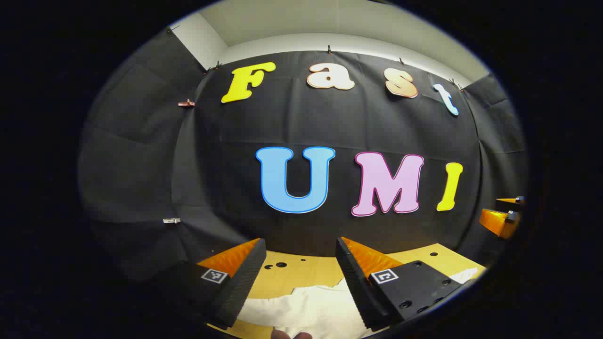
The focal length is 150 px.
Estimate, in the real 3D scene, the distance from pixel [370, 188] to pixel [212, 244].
840 mm or so.

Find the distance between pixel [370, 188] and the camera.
About 576 mm.

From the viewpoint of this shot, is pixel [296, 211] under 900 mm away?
Yes.

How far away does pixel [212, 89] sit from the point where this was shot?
It's roughly 633 mm from the lens.

